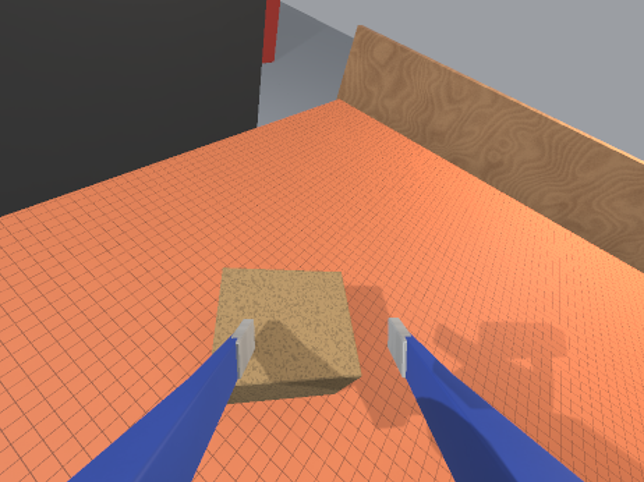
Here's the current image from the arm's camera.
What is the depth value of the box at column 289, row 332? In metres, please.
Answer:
About 0.170 m
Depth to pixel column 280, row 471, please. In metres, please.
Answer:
About 0.172 m
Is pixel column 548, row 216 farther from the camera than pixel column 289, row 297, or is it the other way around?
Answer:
Pixel column 548, row 216
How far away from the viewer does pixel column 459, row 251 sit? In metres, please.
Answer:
About 0.365 m
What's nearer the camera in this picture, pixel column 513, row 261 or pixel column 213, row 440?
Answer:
Pixel column 213, row 440
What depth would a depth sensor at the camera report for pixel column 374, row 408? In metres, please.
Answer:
About 0.211 m
